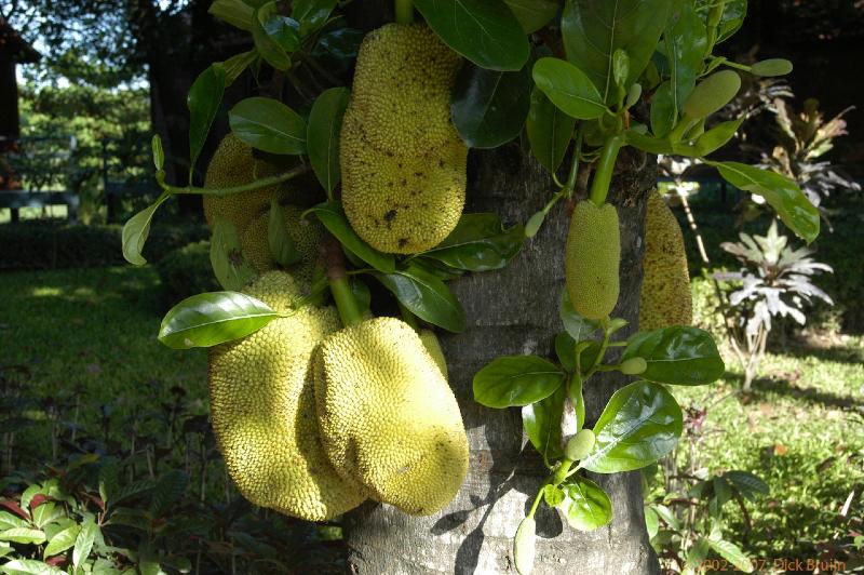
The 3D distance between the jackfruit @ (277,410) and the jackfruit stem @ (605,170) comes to 2ft.
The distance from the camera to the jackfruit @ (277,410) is 6ft.
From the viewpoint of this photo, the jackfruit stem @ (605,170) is 6ft away.
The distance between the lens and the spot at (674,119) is 5ft.
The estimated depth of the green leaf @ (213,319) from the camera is 6ft.
